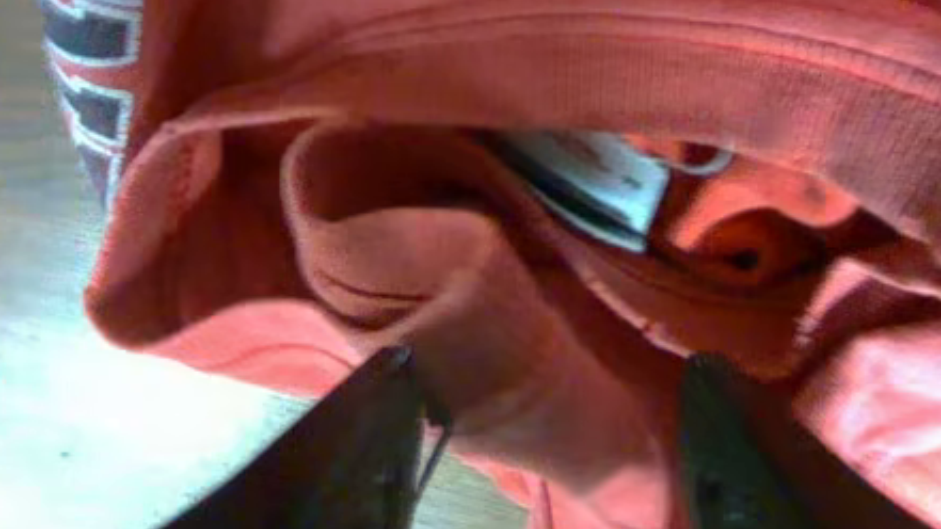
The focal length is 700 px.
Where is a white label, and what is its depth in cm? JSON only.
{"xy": [592, 178], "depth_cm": 11.8}
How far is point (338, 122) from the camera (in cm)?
11.3
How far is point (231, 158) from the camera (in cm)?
13.6
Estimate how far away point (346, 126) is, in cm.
11.4
